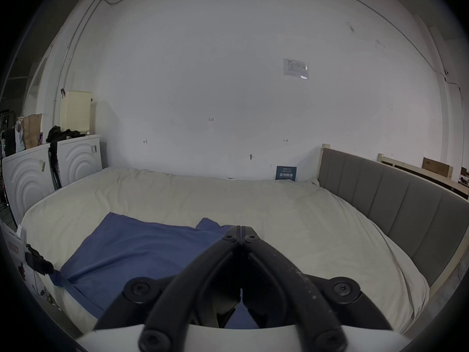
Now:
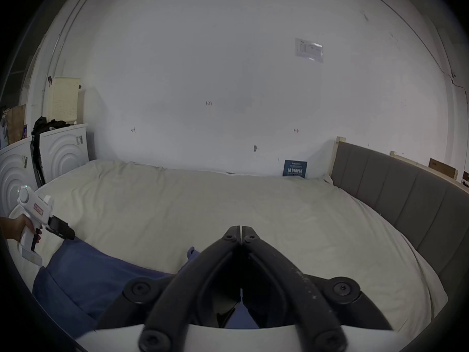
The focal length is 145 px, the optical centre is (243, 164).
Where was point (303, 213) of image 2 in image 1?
[287, 206]
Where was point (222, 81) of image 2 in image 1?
[221, 101]
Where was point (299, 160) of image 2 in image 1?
[289, 165]
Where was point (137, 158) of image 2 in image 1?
[148, 166]
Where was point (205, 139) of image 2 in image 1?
[208, 150]
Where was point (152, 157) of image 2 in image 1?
[162, 165]
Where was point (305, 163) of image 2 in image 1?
[294, 168]
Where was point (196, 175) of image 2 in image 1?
[202, 180]
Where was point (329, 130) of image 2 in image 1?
[316, 139]
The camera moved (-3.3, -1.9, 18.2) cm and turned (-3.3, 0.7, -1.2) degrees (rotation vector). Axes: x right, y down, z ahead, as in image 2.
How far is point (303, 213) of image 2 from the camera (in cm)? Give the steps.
Same point in image 1: (287, 206)
Lens distortion: too large to triangulate
Estimated depth ≈ 55.0 cm
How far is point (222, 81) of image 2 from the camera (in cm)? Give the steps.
Same point in image 1: (221, 101)
Lens distortion: too large to triangulate
Estimated depth ≈ 86.3 cm
